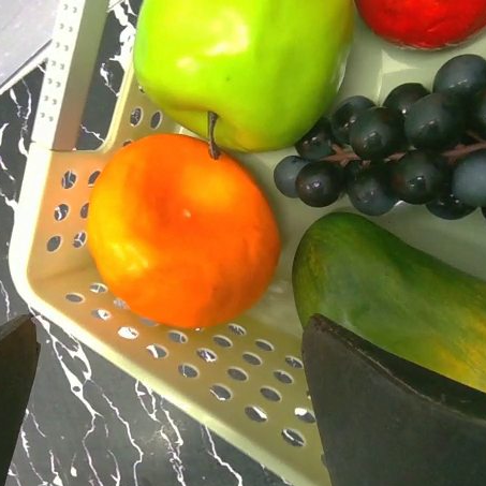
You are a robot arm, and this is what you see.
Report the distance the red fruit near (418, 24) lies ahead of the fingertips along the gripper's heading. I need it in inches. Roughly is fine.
Approx. 3 inches
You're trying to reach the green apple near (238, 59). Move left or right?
Right
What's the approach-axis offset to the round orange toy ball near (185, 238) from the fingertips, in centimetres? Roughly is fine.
Approx. 4 centimetres
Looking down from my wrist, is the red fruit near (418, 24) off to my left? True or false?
False
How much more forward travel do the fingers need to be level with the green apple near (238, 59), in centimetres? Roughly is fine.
Approx. 6 centimetres
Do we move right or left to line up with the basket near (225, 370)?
Right
